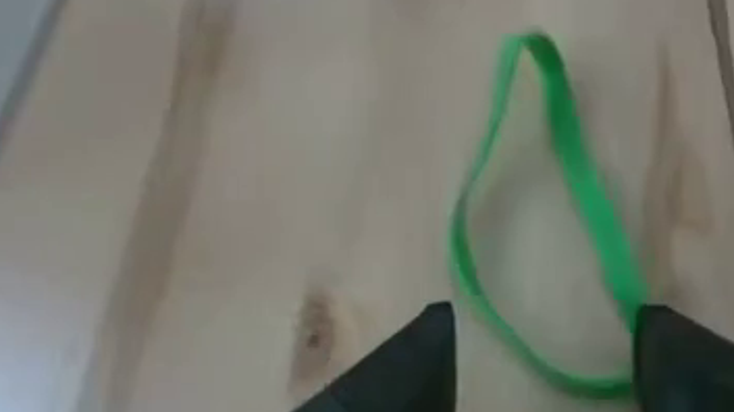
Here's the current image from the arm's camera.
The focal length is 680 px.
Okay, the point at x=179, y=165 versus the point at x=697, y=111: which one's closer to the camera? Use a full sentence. Of the point at x=179, y=165 and the point at x=697, y=111, nearest the camera position is the point at x=697, y=111.
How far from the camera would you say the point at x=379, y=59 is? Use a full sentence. The point at x=379, y=59 sits 16.1 cm from the camera.
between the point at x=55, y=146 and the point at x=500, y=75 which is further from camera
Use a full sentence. For the point at x=55, y=146 versus the point at x=500, y=75, the deeper object is the point at x=55, y=146.
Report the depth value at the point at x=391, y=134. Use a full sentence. The z-distance from the camera to the point at x=391, y=134 is 15.0 cm.
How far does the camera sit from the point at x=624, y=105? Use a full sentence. The camera sees the point at x=624, y=105 at a depth of 13.5 cm.
